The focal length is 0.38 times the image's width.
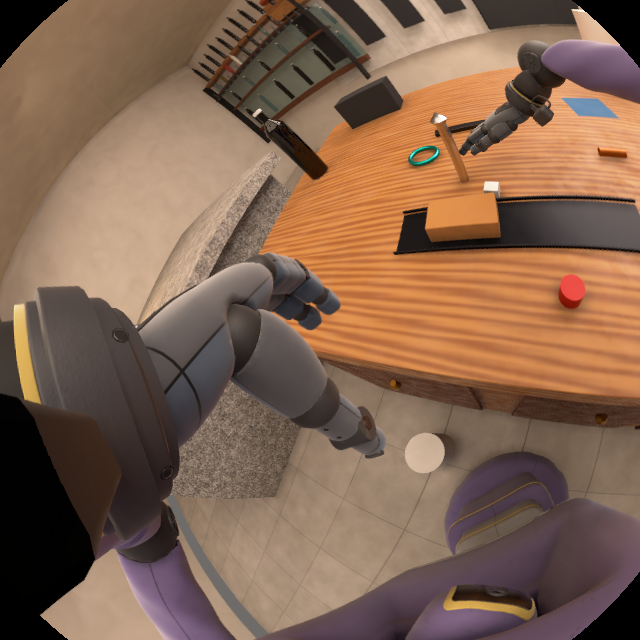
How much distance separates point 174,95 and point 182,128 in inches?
32.47

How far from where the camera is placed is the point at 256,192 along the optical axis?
1178mm

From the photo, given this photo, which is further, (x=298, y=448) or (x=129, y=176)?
(x=129, y=176)

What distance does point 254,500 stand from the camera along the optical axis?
1.575 metres

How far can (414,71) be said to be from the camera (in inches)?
79.82

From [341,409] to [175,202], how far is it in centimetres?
400.5

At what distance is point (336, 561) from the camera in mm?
971

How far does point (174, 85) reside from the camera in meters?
2.337

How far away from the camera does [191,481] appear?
41.49 inches

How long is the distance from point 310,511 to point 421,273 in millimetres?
1613

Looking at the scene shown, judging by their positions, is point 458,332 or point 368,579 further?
point 368,579

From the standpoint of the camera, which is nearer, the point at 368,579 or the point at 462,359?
the point at 462,359

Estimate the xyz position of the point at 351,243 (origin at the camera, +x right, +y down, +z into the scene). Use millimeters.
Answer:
(68, -165, 509)

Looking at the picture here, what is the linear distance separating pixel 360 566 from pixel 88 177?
493.2 centimetres

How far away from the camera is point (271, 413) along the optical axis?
144.9cm

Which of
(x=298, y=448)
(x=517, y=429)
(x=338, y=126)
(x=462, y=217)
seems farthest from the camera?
(x=298, y=448)

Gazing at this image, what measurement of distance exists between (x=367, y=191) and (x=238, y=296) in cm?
59.6

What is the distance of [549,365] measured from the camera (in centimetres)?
18.9

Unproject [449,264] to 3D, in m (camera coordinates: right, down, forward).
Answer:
(0.198, -0.085, 0.334)

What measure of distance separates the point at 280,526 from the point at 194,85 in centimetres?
627.5

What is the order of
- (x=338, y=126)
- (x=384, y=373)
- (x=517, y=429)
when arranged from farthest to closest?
(x=338, y=126), (x=517, y=429), (x=384, y=373)

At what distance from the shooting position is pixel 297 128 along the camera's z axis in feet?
12.368

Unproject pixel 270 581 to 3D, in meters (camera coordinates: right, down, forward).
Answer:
(-0.383, 2.022, 1.088)
